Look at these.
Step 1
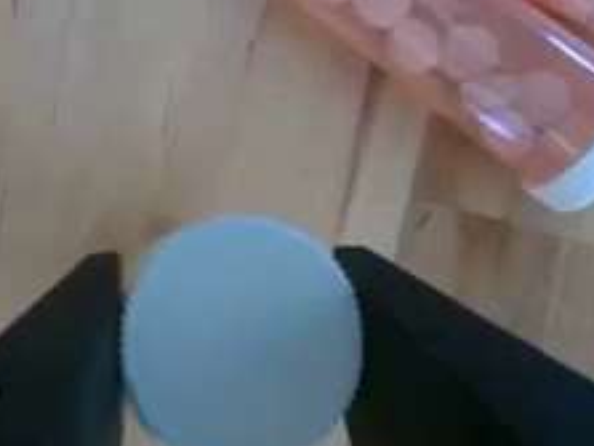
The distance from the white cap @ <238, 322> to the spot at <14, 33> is 8.1 centimetres.
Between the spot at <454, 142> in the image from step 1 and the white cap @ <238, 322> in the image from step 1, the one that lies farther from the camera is the spot at <454, 142> in the image from step 1.
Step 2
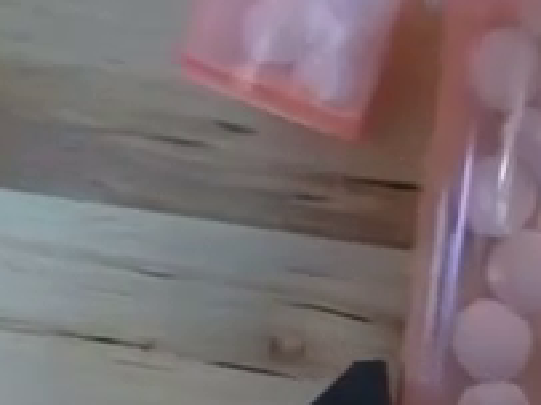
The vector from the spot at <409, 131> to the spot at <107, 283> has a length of 4.2 centimetres.
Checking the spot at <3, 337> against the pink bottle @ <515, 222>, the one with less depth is the pink bottle @ <515, 222>.
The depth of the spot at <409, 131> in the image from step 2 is 10.4 centimetres.
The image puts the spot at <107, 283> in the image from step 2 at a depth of 11.1 centimetres.
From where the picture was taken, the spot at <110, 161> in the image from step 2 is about 11.0 centimetres away.
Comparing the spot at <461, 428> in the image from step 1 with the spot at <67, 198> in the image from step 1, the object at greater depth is the spot at <67, 198> in the image from step 1.
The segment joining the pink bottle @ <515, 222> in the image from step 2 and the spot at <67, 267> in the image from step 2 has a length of 5.5 centimetres.
